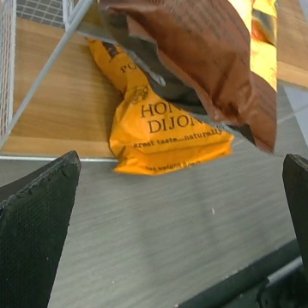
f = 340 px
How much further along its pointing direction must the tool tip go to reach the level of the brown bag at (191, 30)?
3.0 cm
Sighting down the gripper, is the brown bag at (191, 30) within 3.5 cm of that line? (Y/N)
N
